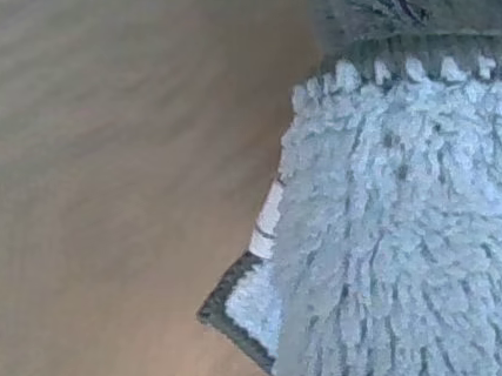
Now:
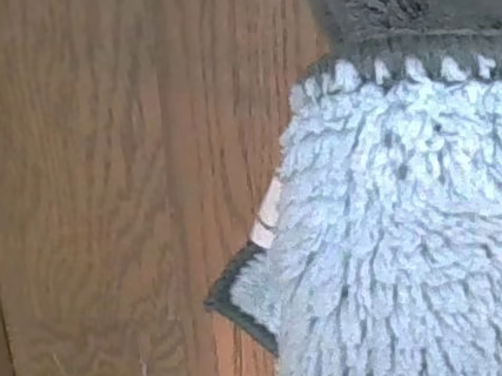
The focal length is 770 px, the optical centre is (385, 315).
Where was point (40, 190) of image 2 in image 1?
out of view
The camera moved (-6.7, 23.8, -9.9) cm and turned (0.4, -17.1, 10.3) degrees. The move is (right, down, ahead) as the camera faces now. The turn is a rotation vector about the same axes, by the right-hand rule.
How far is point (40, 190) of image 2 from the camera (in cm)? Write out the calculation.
Match in image 1: out of view, so can't triangulate
Depth by eye ≈ 44.5 cm
